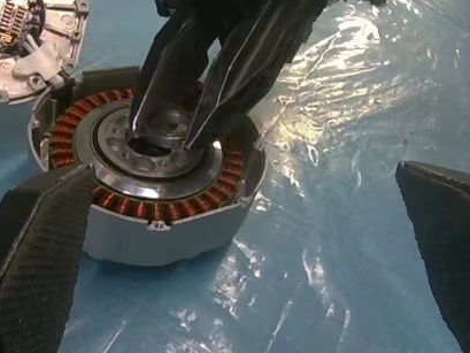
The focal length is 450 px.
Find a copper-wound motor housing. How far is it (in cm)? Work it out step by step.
Position in the image: (167, 207)
Opposite edges: (29, 125), (244, 219)
Apparent size = √((244 - 29)² + (219 - 125)²) = 235 px
Physical size ≈ 8.8 cm
Depth = focal length × physical size / apparent size = 450 × 8.8 / 235 = 16.9 cm
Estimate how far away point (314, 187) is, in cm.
24.4
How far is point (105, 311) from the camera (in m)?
0.16
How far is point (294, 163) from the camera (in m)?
0.25
